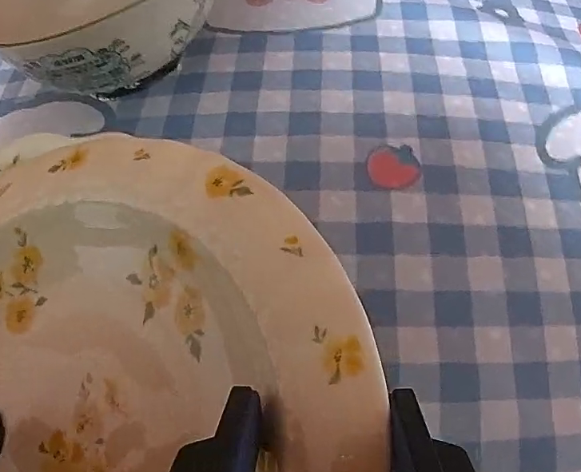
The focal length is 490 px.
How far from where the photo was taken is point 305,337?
0.112 m

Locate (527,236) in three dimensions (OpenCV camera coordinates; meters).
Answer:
(0.098, -0.001, 0.188)

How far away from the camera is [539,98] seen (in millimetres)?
223

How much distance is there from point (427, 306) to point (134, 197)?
0.111 metres

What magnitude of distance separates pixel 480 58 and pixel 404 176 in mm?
93

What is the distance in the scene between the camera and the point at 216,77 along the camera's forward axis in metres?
0.239

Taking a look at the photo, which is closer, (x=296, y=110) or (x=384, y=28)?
(x=296, y=110)

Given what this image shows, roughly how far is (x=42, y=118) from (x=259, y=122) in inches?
4.80

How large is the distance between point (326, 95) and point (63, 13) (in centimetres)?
14.6

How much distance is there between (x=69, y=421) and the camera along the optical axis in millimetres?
132

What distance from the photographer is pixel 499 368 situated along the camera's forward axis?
0.164m

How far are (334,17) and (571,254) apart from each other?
0.577ft

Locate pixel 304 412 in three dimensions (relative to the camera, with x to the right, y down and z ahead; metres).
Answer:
(0.003, 0.039, 0.105)

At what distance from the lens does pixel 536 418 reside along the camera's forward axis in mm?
154

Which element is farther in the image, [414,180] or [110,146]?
[414,180]

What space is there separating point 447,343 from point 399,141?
9.2 centimetres

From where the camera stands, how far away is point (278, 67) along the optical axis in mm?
239

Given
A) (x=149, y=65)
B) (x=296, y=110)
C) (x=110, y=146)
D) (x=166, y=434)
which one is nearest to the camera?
(x=166, y=434)

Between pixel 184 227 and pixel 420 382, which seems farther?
pixel 420 382

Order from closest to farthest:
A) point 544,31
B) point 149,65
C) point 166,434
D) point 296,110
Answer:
point 166,434 → point 149,65 → point 296,110 → point 544,31

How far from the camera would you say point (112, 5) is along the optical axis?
22.4cm

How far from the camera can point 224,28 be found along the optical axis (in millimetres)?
258

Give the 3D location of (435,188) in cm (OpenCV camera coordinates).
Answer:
(6.0, -2.1, 20.1)
